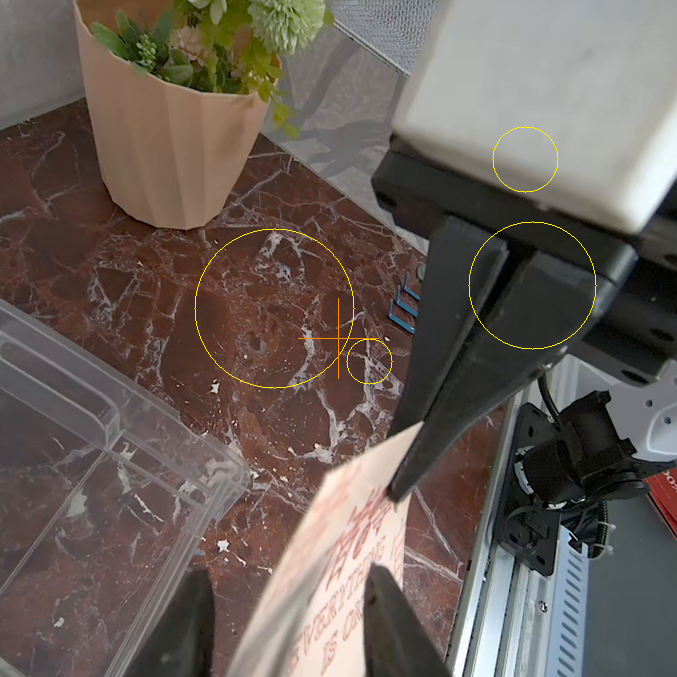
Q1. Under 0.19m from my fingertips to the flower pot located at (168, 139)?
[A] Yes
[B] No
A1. B

